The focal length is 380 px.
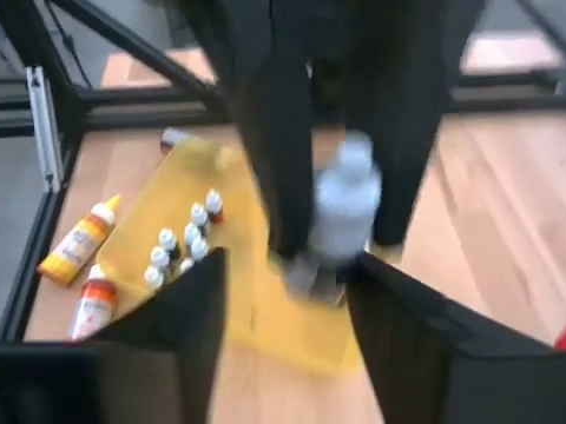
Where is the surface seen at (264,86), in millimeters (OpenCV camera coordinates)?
(-4, -24, 73)

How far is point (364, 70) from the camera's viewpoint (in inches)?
3.65

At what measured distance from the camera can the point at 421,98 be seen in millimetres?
82

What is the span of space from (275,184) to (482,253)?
42.7cm

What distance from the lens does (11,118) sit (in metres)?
0.52

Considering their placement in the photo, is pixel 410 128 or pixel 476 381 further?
pixel 410 128

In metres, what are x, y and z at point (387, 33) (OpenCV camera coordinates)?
(0.023, -0.039, 0.085)

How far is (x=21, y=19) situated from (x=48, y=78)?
0.248ft

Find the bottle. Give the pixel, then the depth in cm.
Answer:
(343,212), 8.7 cm

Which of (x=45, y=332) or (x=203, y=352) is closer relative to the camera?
(x=203, y=352)

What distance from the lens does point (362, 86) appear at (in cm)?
9.4

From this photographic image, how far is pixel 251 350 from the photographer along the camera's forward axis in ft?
1.21

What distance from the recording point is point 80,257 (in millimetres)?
391

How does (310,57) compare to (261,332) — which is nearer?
(310,57)

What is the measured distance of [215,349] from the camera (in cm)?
9.2

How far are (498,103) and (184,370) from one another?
631mm

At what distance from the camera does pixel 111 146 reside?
51.8 cm

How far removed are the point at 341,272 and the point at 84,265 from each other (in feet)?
1.28
